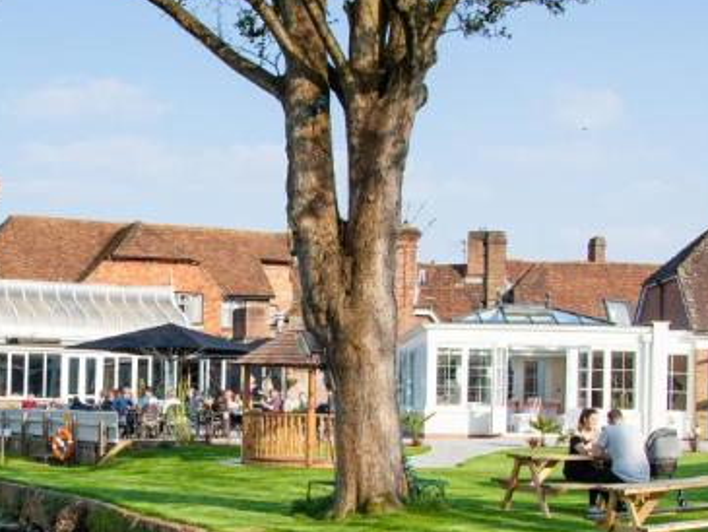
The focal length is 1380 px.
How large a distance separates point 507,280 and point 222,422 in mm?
22614

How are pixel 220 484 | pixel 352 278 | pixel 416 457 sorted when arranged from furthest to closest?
pixel 416 457
pixel 220 484
pixel 352 278

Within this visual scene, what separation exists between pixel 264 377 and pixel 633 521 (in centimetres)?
2919

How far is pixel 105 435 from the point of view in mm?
27419

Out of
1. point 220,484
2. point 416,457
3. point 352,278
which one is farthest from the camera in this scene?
point 416,457

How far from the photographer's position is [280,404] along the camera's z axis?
95.7ft

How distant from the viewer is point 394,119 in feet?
48.5

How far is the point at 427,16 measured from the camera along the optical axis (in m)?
14.6

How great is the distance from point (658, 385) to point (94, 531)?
17919 millimetres

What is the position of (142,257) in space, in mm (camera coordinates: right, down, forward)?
(-7344, -332, 48056)

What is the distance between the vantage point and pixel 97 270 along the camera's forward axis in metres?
47.7

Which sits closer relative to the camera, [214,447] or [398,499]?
[398,499]

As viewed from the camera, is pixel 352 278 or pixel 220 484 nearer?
pixel 352 278

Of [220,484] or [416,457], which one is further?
[416,457]

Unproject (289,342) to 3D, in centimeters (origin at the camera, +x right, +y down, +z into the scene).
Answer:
(-133, 159, 2887)

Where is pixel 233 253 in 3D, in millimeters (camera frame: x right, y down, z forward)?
(-4410, -462, 50973)

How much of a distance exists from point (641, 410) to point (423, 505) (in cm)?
1839

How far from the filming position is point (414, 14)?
46.7 ft

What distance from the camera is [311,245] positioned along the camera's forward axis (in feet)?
48.8

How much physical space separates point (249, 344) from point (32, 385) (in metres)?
10.0

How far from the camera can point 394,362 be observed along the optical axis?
1528cm

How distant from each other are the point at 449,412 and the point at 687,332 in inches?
243

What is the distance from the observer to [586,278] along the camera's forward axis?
52.2m
